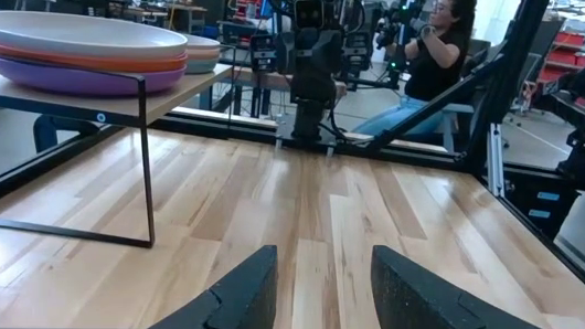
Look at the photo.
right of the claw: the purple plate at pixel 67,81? No.
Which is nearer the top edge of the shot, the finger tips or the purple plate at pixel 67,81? The purple plate at pixel 67,81.
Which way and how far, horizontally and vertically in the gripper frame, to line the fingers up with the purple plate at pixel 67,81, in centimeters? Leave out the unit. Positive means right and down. [-21.5, -4.7]
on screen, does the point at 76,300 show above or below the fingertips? Below.
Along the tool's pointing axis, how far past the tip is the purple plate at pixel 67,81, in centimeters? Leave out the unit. 23.4
